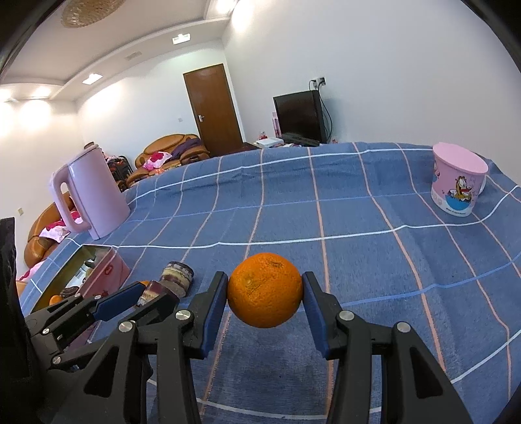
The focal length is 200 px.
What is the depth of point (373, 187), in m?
0.289
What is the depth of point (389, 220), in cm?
22.1
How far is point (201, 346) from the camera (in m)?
0.062
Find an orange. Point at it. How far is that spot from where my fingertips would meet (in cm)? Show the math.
Where the fingertips would meet: pixel (264, 279), depth ≈ 12.9 cm
Orange: pixel (264, 289), depth ≈ 10.0 cm
Ahead = object depth - fingertip depth = 10.0 - 12.9 = -2.9 cm
Right of the fingertips ≈ 0.0 cm
Down from the fingertips ≈ -0.3 cm
Total distance = sqrt(ahead^2 + right^2 + down^2) = sqrt((-2.9)^2 + 0.0^2 + (-0.3)^2) = 2.9 cm
